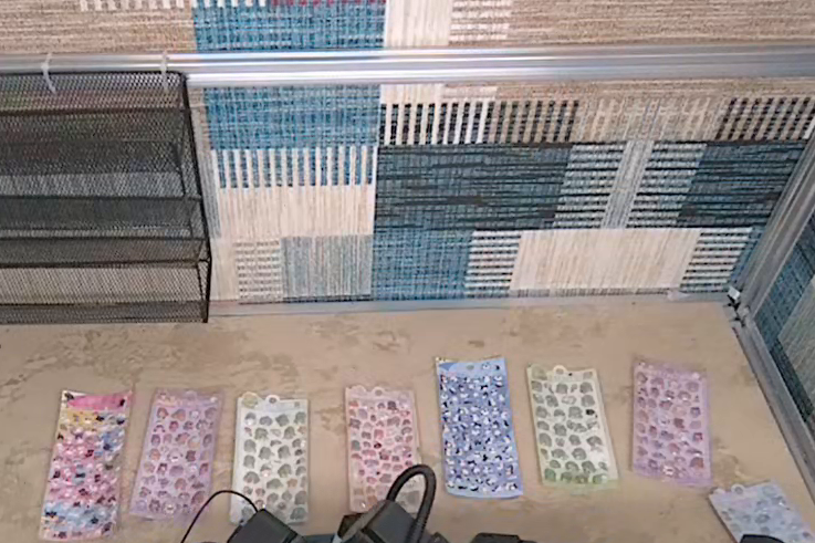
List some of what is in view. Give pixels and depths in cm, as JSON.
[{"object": "black wire shelf rack", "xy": [37, 197], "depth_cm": 111.8}]
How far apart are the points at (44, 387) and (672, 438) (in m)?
0.832
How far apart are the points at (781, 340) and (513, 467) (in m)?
0.478
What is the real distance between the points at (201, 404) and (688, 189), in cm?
71.5
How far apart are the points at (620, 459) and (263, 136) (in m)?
0.604
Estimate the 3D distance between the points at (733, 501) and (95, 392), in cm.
82.5
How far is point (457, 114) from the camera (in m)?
1.040
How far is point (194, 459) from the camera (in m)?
1.065
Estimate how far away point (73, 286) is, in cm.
123.5
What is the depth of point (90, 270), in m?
1.212
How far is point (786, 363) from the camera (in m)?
1.195
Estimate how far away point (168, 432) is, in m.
1.090
